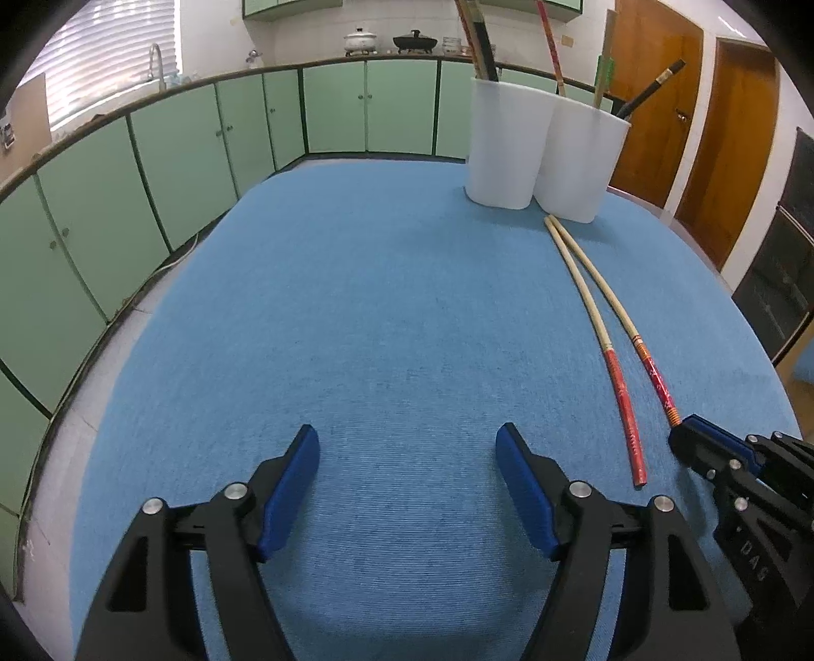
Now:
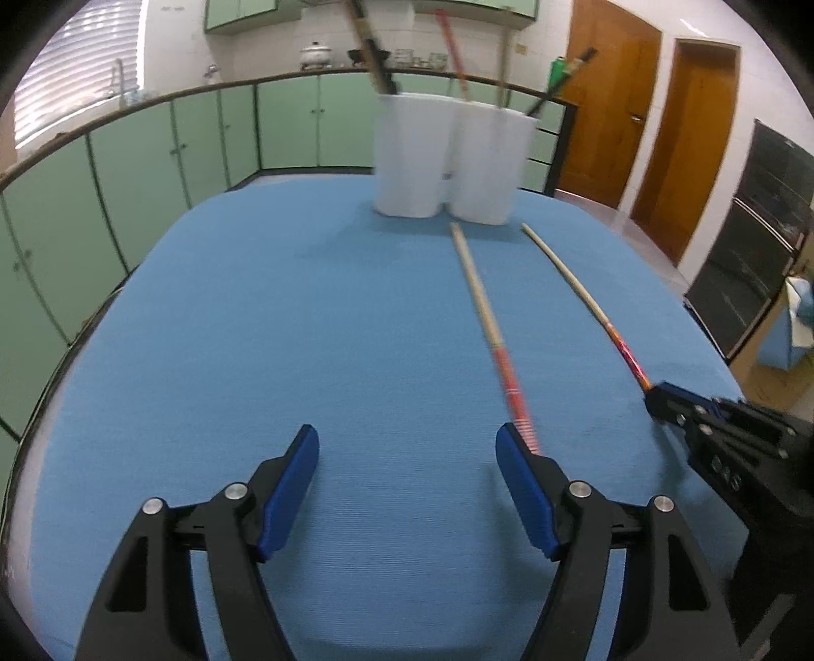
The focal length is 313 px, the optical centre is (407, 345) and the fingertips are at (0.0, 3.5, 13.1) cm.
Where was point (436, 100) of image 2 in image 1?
[536, 93]
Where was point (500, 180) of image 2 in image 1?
[592, 178]
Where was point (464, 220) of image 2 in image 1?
[554, 215]
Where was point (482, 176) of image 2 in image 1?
[575, 172]
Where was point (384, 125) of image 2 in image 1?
[483, 114]
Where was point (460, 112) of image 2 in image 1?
[558, 107]
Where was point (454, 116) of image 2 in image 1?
[553, 110]
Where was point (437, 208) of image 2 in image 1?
[530, 202]
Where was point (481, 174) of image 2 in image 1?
[574, 170]
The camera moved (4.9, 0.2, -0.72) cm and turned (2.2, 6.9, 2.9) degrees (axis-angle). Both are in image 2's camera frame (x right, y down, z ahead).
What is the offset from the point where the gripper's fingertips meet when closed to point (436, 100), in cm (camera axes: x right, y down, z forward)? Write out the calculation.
In image 1: (536, 93)
Lens distortion: too large to triangulate
Depth ≈ 19.6 cm
Right of the camera ≈ 2.4 cm
Down from the camera ≈ -20.0 cm
From the fingertips = (right, down, depth) - fingertips = (2.4, -20.0, 19.6) - (0.0, 3.5, 13.1) = (2.4, -23.5, 6.5) cm
Between the fingers? no
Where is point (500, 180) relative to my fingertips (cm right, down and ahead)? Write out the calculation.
In image 1: (592, 178)
Lens distortion: too large to triangulate
Depth ≈ 25.8 cm
Right of the camera ≈ 8.8 cm
Down from the camera ≈ -15.7 cm
From the fingertips = (right, down, depth) - fingertips = (8.8, -15.7, 25.8) - (0.0, 3.5, 13.1) = (8.8, -19.2, 12.7) cm
Between the fingers? no
